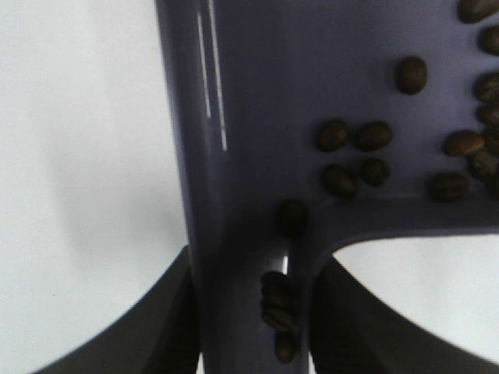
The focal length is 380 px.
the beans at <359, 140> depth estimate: 12 centimetres
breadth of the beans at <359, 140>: 1 centimetre
